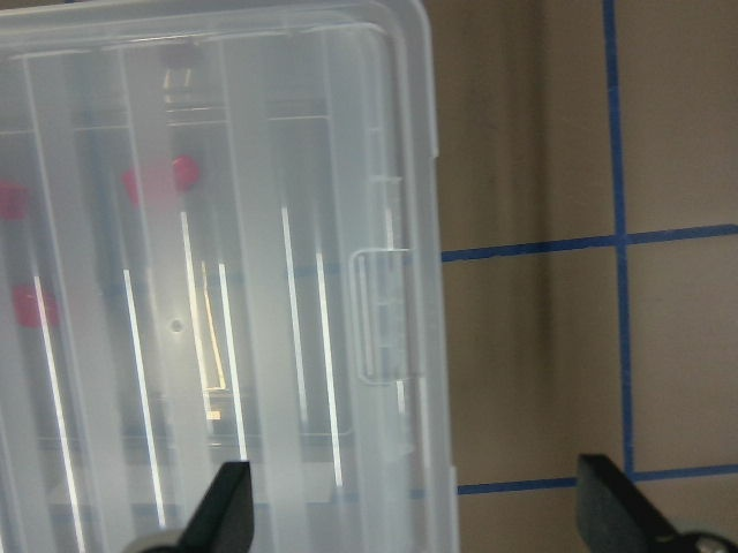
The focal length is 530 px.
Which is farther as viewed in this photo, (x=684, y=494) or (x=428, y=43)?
(x=684, y=494)

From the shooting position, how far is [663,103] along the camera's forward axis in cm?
47.9

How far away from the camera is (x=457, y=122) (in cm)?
48.8

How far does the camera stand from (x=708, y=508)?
21.08 inches

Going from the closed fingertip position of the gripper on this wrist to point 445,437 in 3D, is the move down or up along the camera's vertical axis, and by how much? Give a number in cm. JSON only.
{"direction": "down", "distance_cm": 4.7}

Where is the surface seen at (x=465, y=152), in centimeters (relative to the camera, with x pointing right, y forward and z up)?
(8.2, 49.2, 11.1)

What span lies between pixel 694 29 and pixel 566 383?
34.2 centimetres

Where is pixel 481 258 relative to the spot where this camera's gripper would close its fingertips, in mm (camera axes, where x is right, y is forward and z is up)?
(89, 347, 74)

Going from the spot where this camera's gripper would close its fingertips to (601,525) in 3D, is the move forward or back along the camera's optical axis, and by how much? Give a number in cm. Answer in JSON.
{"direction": "back", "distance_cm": 2.9}

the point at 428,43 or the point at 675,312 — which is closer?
the point at 428,43

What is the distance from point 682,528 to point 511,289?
11.90 inches

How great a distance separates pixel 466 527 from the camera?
54.7cm

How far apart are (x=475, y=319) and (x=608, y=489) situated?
39.1 centimetres

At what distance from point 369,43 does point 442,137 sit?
0.604 ft

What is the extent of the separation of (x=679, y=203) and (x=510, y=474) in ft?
1.01

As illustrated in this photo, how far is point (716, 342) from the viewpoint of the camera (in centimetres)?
51.0

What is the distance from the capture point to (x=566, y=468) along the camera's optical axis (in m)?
0.53

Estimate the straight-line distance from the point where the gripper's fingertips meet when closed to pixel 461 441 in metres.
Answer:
0.40

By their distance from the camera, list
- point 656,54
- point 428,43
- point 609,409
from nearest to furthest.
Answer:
point 428,43 → point 656,54 → point 609,409

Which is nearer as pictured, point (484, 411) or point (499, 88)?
point (499, 88)

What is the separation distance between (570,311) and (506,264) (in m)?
0.08

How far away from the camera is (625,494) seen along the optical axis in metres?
0.12

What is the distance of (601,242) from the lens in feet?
1.64

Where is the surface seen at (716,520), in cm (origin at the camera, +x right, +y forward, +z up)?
(34.6, 53.7, -25.2)

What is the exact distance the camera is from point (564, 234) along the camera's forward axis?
50.0 centimetres

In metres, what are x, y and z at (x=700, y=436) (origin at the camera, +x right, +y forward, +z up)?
(0.321, 0.524, -0.162)

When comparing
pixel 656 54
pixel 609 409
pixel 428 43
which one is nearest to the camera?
pixel 428 43
